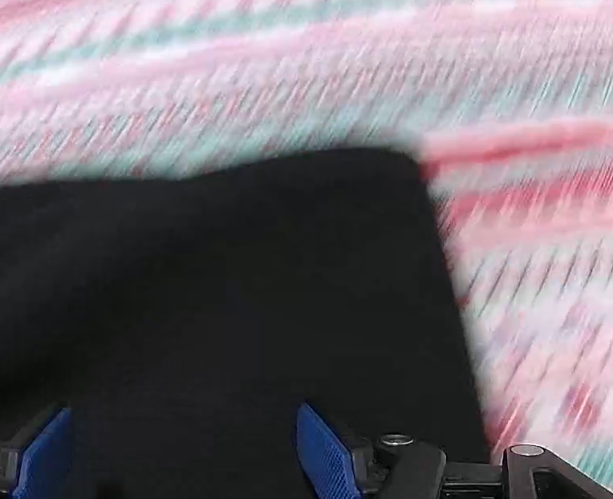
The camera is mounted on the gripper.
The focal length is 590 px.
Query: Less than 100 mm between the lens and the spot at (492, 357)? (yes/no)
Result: No.
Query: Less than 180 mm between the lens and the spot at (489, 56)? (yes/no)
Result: No.
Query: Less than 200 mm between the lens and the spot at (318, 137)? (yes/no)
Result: No.
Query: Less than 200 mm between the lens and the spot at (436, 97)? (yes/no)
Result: No.
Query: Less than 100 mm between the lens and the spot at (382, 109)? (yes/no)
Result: No.
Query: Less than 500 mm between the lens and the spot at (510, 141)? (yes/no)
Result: Yes.
